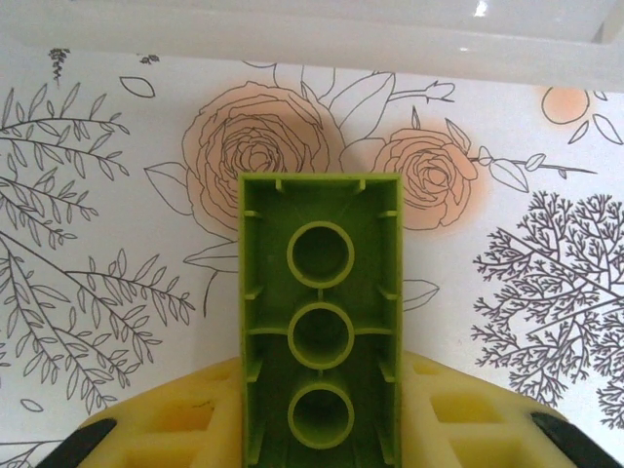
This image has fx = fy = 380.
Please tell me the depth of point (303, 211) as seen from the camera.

85 millimetres

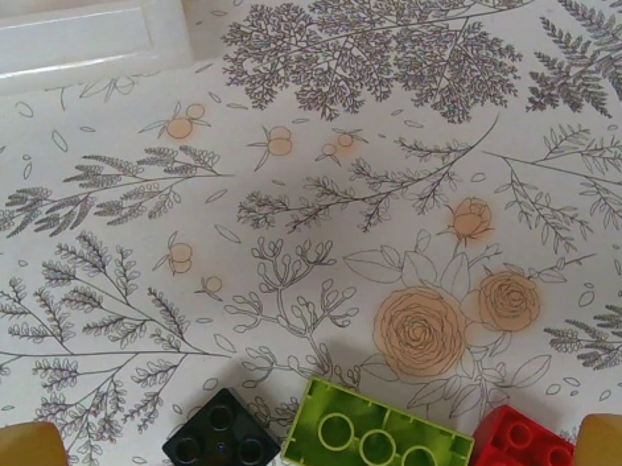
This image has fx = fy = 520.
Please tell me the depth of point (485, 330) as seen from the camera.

216 millimetres

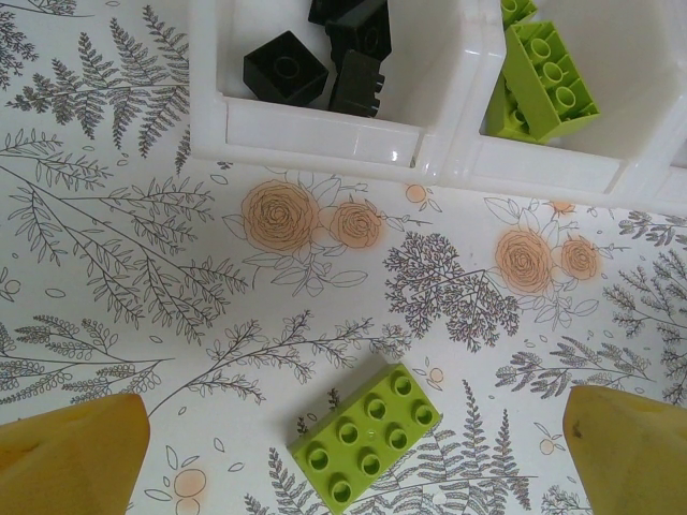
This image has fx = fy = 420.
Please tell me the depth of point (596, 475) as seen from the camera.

83 millimetres

